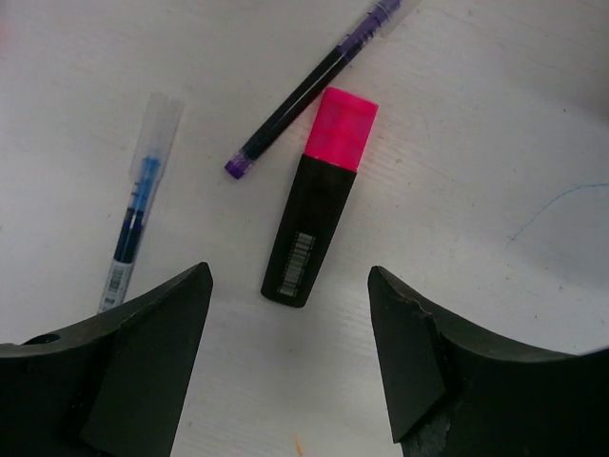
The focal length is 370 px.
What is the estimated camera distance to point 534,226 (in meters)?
0.194

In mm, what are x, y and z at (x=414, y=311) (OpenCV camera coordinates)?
(28, 20, 96)

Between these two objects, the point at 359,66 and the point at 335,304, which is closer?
the point at 359,66

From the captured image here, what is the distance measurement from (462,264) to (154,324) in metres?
0.160

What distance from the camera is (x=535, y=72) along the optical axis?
180mm

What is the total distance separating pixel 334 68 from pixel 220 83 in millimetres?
55

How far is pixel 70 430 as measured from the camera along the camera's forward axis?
65 millimetres

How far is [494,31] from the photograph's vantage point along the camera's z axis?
17.6cm

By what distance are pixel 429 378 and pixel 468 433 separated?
0.015 m

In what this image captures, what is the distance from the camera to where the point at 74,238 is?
0.618ft

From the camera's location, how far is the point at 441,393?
7.4 cm

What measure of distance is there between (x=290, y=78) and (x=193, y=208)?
8.0cm

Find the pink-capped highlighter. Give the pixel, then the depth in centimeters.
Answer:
(322, 198), 17.5 centimeters

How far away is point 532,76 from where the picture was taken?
18.1cm

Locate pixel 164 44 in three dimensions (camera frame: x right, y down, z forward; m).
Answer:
(-0.066, -0.089, 0.173)

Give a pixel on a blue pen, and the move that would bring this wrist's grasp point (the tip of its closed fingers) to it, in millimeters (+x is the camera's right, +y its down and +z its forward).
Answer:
[138, 205], offset (-77, -31, 36)

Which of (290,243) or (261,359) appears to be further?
(261,359)

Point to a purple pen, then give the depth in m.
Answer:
(314, 81), 0.174 m

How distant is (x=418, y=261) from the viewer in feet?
0.642
